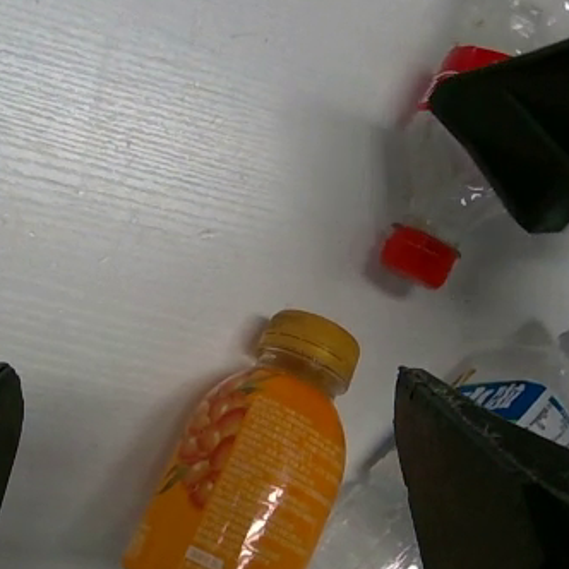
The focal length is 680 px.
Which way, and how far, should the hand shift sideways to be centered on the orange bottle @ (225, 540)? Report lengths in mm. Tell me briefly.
Best guess: 4 mm right.
